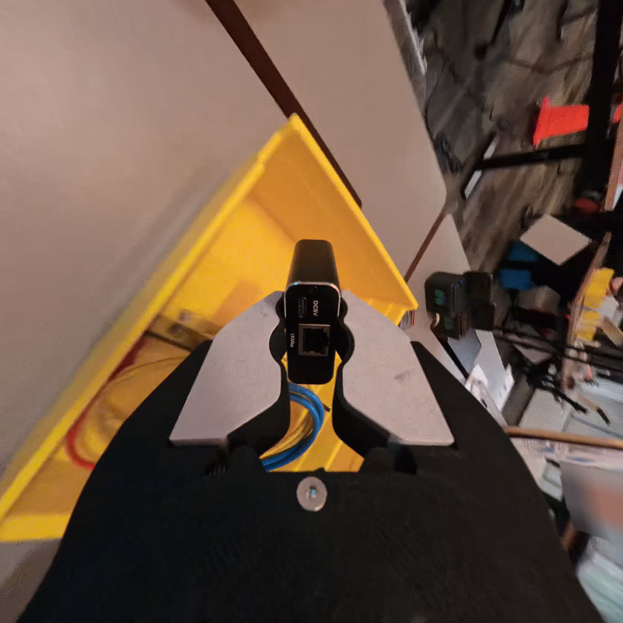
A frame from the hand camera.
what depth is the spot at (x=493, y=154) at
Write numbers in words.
two thousand thirty-three millimetres
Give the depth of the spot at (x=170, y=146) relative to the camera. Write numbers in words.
one hundred ninety-six millimetres
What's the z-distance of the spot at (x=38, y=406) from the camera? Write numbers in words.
one hundred eighty-seven millimetres
